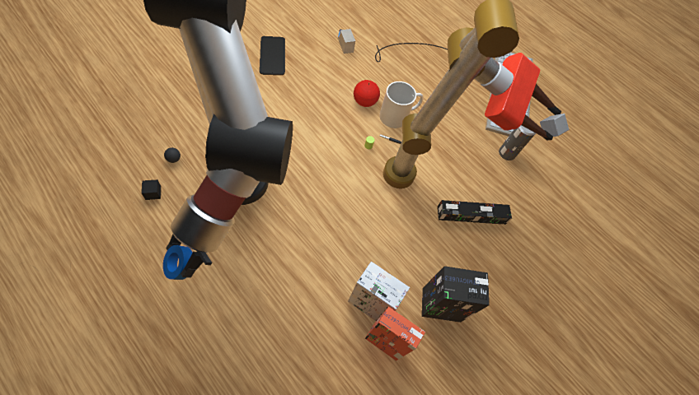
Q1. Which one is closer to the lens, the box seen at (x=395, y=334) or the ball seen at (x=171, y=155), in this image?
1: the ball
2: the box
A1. 2

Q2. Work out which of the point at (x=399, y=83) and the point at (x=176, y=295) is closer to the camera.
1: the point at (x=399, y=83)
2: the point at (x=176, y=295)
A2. 2

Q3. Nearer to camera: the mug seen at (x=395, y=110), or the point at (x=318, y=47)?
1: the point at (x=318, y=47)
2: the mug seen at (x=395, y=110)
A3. 2

